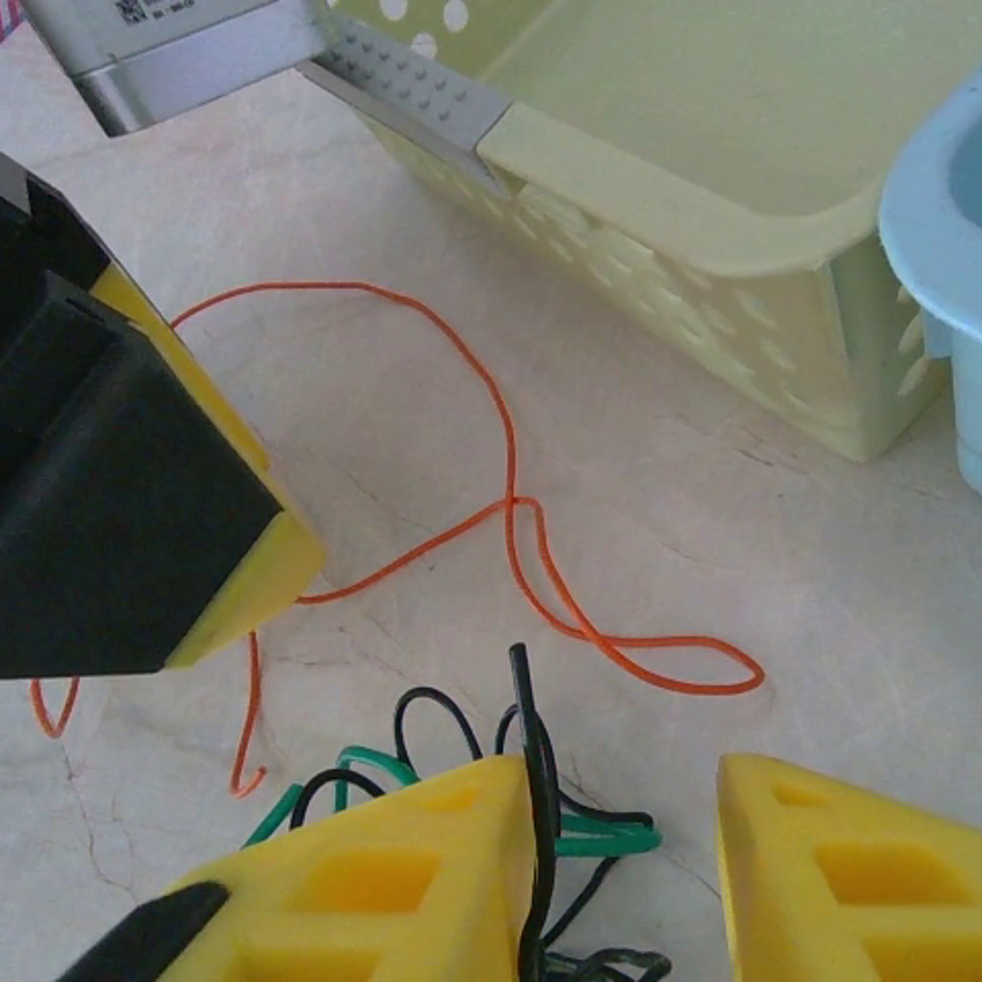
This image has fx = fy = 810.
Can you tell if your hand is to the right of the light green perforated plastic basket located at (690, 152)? Nope.
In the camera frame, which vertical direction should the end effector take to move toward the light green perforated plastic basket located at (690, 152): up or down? Up.
